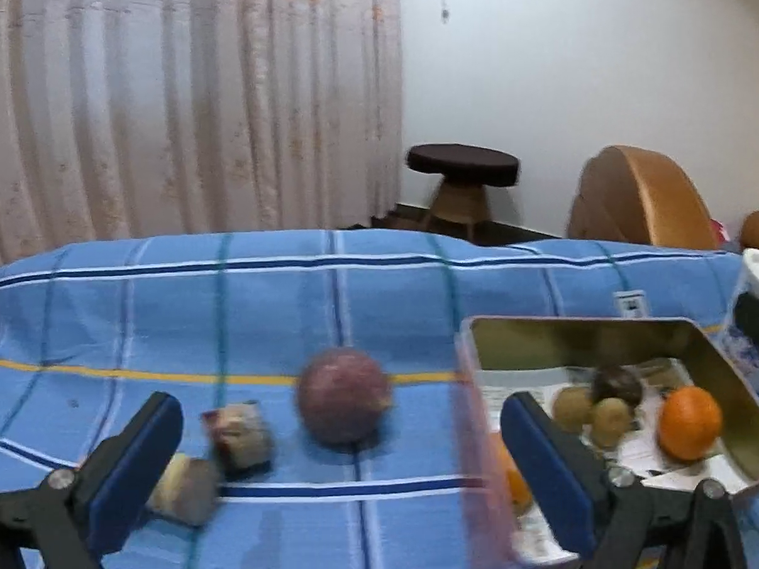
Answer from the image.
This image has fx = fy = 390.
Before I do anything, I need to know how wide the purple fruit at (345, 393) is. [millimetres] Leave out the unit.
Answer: 47
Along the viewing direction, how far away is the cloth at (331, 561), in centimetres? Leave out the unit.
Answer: 13.6
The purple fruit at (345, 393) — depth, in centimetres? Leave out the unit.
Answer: 17.9
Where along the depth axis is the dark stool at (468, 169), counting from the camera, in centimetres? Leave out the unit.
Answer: 173.4
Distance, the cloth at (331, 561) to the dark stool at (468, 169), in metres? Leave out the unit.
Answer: 1.848
